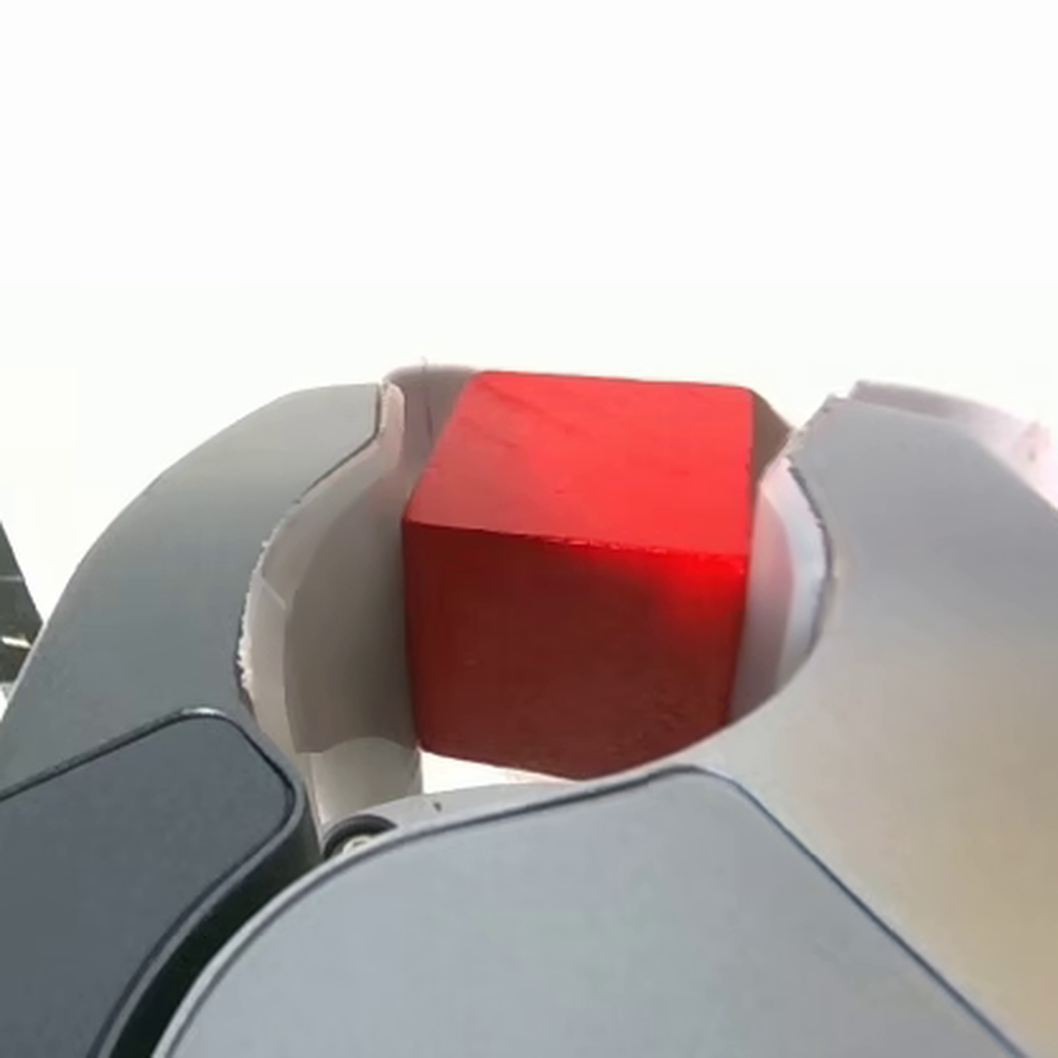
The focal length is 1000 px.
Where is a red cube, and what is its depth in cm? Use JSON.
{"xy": [576, 515], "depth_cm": 11.3}
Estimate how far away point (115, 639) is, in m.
0.083
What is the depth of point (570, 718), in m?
0.121
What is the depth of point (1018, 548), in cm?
7.9
